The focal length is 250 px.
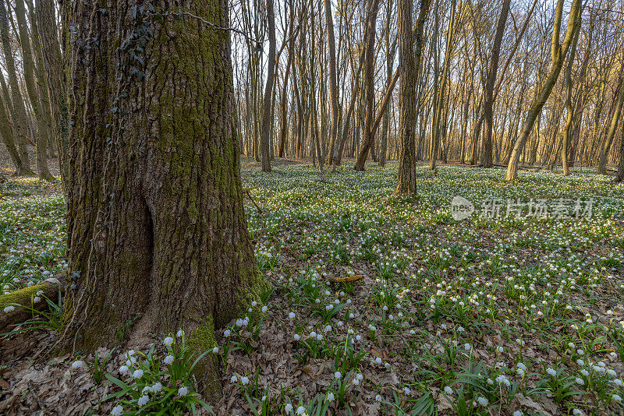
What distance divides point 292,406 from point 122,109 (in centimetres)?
284

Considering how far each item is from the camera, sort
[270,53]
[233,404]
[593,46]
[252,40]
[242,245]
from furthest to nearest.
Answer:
[593,46], [270,53], [242,245], [252,40], [233,404]

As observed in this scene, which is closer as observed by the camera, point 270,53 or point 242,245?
point 242,245

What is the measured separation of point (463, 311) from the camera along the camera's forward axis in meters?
3.20

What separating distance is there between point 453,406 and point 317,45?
19702 mm

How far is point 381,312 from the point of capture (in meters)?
3.24

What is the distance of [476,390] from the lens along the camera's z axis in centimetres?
218

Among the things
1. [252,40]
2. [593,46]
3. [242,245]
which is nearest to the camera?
[252,40]

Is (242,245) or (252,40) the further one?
(242,245)

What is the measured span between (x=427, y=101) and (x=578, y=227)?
24308 mm

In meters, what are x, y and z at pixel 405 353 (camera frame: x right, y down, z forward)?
(1.01, 1.57, 2.73)

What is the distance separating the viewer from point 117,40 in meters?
2.09

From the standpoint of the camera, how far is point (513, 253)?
206 inches

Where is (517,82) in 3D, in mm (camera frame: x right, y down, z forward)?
(21772, -13261, 26766)

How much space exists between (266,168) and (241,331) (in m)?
15.0

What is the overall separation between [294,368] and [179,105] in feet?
8.64

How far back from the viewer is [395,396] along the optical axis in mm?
2074

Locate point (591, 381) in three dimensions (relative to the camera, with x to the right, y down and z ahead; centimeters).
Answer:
(244, 152, 221)

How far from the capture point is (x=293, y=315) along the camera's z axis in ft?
8.87

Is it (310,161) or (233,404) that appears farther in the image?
(310,161)

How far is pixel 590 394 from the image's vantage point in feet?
7.17

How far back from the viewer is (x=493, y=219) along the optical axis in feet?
24.1

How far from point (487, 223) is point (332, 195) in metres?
5.00
